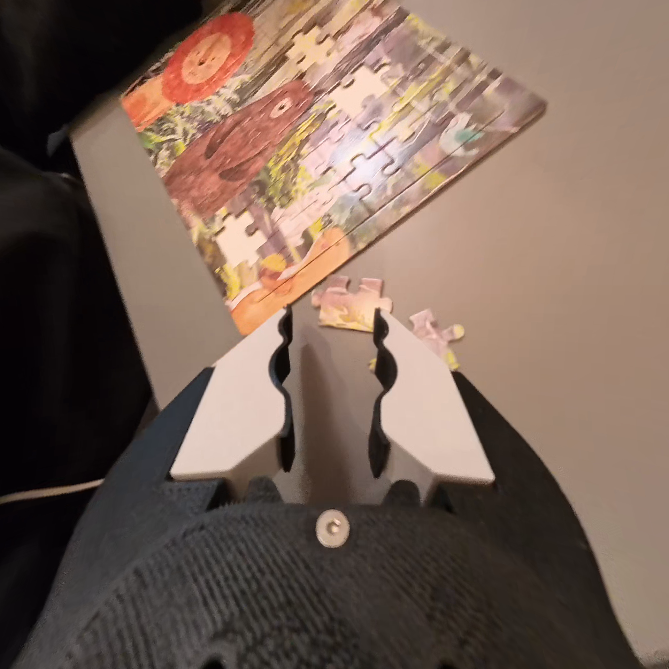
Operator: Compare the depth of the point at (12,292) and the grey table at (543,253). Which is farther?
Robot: the point at (12,292)
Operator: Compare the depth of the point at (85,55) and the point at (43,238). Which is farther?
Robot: the point at (85,55)
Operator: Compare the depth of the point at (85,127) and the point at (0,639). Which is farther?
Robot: the point at (85,127)
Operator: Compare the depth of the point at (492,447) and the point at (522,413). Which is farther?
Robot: the point at (522,413)
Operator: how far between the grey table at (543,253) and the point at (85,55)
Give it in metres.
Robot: 0.421m
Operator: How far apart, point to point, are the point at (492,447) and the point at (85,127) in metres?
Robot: 0.444m
